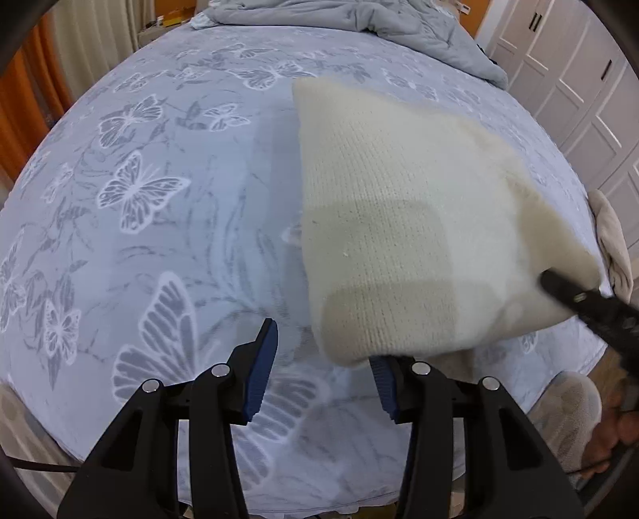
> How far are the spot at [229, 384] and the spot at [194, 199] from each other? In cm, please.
My estimate is 17.0 centimetres.
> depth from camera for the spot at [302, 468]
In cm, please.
It's roughly 11.5 centimetres from the lens.
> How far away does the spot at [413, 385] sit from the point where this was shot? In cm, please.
Approximately 7.0 centimetres.
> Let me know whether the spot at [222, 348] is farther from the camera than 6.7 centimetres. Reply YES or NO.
YES.
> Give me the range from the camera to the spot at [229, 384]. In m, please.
The depth is 0.069 metres.
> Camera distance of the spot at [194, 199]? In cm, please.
Roughly 18.8 centimetres.
